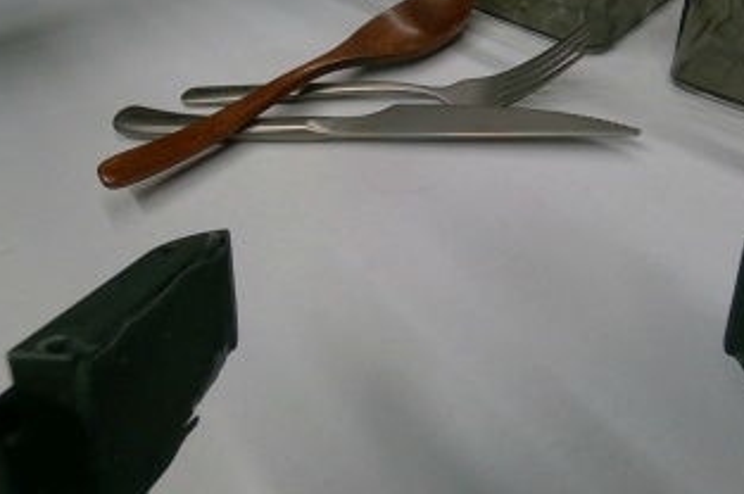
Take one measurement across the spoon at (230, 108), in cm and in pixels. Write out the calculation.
Physical size ≈ 17.2 cm
Edge pixels: (98, 167), (472, 2)
Size in the image = √((472 − 98)² + (167 − 2)²) = 409 px
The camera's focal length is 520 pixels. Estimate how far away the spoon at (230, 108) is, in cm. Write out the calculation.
Distance from the camera = focal length × physical size / size in the image = 520 × 17.2 / 409 = 21.9 cm
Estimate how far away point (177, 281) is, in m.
0.064
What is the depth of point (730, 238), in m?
0.151
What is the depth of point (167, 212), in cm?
20.1
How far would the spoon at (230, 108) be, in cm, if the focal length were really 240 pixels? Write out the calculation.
Distance from the camera = focal length × physical size / size in the image = 240 × 17.2 / 409 = 10.1 cm
